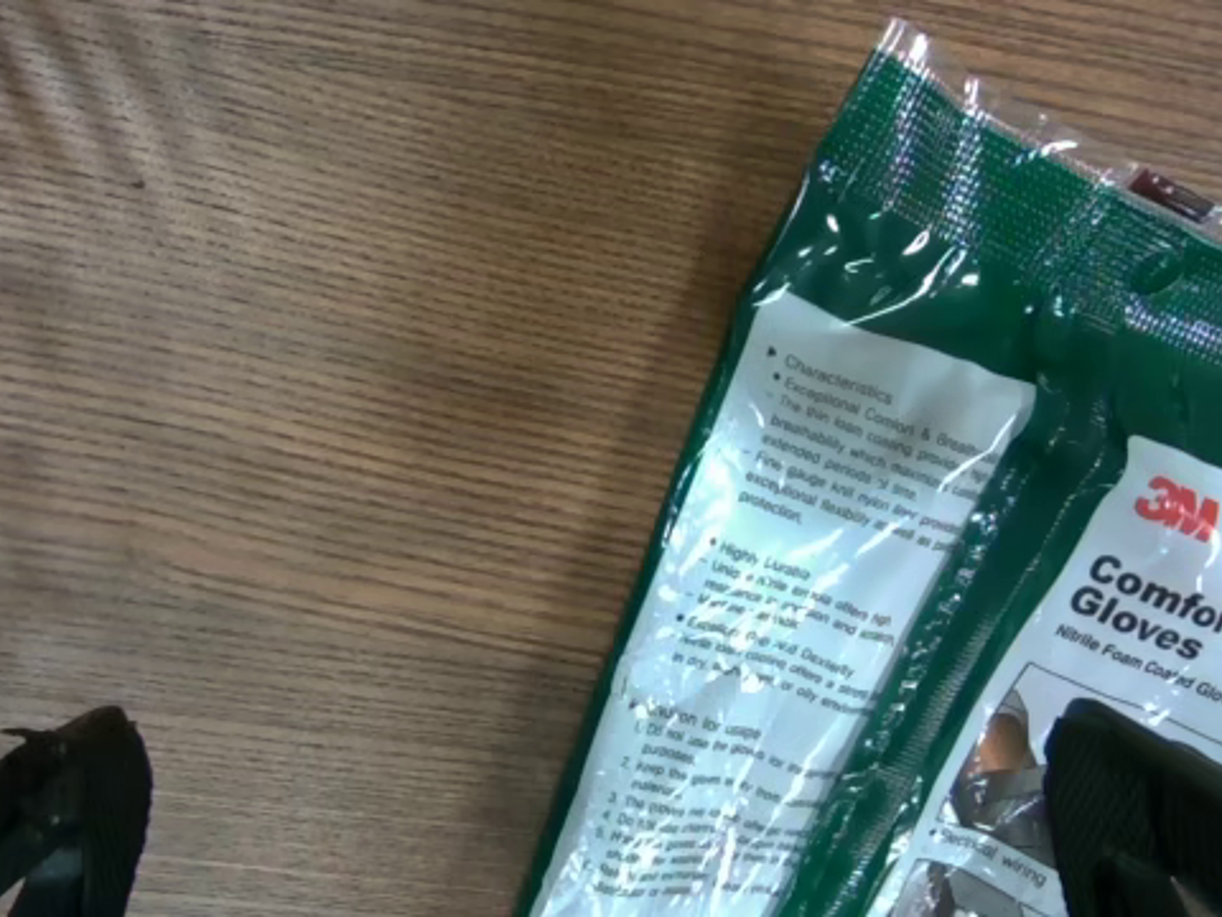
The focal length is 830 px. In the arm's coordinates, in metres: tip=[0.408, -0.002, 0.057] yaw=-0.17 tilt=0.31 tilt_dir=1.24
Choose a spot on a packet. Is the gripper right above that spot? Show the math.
Packet: at (1164, 582)
Spot straight below the gripper: (592, 579)
Offset right in the picture ≈ 0.107 m
Offset up in the picture ≈ 0.003 m
Picture right, in the arm's axes = (cos(yaw), sin(yaw)) = (cos(-0.17), sin(-0.17)) = (0.986, -0.169)
Picture up, in the arm's axes = (-sin(yaw), cos(yaw)) = (0.169, 0.986)
Move = offset right × picture right + offset up × picture up = 0.107 × (0.986, -0.169) + 0.003 × (0.169, 0.986) = (0.106, -0.015) m
New position = tip + move = (0.408, -0.002) + (0.106, -0.015) = (0.514, -0.017) m
Length of the move = √(0.106² + (-0.015)²) = 0.107 m
Lined up (within 0.02 m)? 0.107 ≥ 0.02, so no
